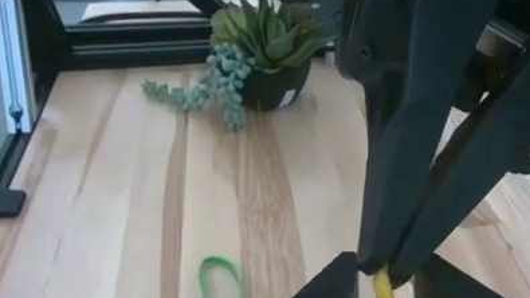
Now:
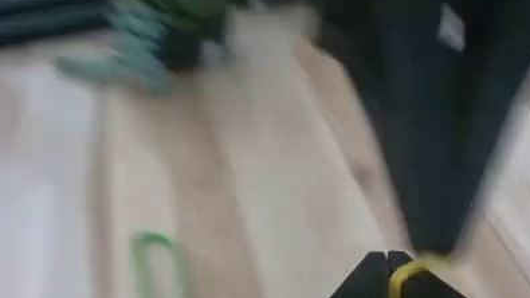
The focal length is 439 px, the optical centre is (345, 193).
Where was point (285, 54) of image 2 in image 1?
[352, 107]
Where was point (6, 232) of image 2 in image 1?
[84, 235]
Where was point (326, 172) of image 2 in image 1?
hidden
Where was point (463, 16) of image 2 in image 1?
moved
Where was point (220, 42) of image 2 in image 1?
[298, 89]
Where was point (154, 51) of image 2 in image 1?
[237, 88]
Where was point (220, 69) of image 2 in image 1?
[293, 112]
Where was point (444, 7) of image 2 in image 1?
moved
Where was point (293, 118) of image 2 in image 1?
[356, 168]
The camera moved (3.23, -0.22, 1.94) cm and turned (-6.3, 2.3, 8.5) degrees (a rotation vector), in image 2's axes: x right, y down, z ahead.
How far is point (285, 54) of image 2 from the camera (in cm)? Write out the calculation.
Match in image 1: (352, 107)
Lens distortion: small
Corrected for the turn = (352, 107) rotated by (6.3, -2.3, -8.5) degrees = (318, 57)
Parallax in x = 318 - 285 = 33 px
Pixels from centre = 318 - 345 = -27 px
Depth = (focal length * move right - pixels from centre * move ahead) / parallax = (439 * 3.23 - (-27) * 1.94) / 33 = (1417.97 - (-52.38)) / 33 = 1470.35 / 33 = 44.6 cm
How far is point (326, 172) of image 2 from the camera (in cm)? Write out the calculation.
Match in image 1: hidden, so can't triangulate
Estimated depth ≈ 34.0 cm
